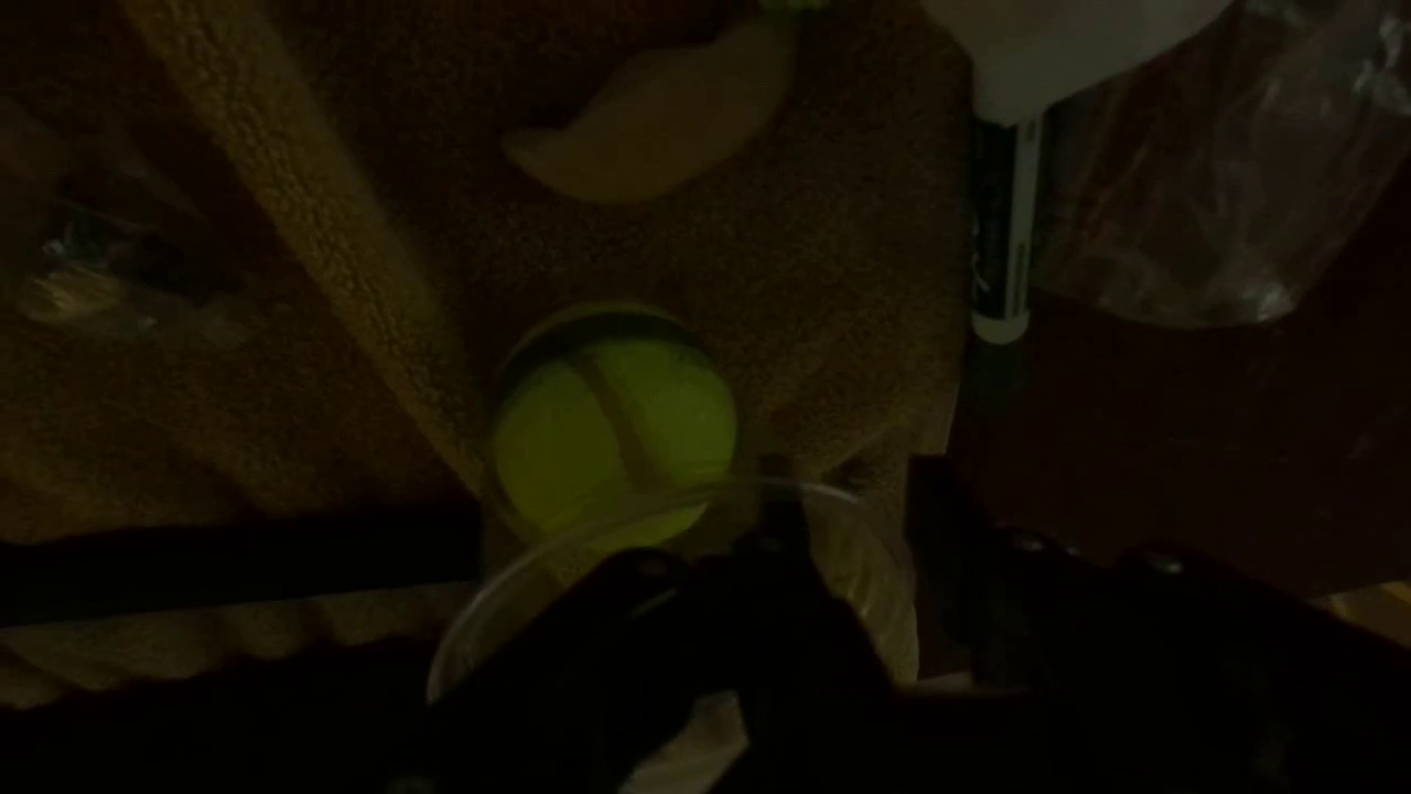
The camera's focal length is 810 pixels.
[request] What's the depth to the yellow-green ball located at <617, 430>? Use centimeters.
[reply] approx. 19.2 cm
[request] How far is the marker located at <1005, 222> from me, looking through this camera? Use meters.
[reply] approx. 0.214 m
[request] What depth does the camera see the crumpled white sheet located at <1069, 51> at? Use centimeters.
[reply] approx. 16.2 cm
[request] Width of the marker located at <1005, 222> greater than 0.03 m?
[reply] no
